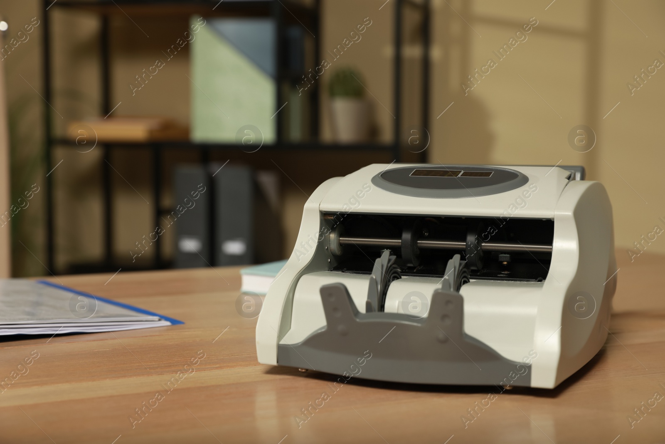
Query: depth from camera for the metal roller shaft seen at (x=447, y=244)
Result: It's about 104.3 centimeters away.
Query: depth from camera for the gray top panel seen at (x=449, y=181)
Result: It's about 105.3 centimeters away.
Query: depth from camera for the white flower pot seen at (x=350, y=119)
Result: It's about 212.7 centimeters away.
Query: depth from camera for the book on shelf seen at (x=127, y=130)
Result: It's about 216.8 centimeters away.
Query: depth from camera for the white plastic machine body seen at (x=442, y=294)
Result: It's about 95.3 centimeters away.
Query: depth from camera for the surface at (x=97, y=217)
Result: It's about 248.0 centimeters away.
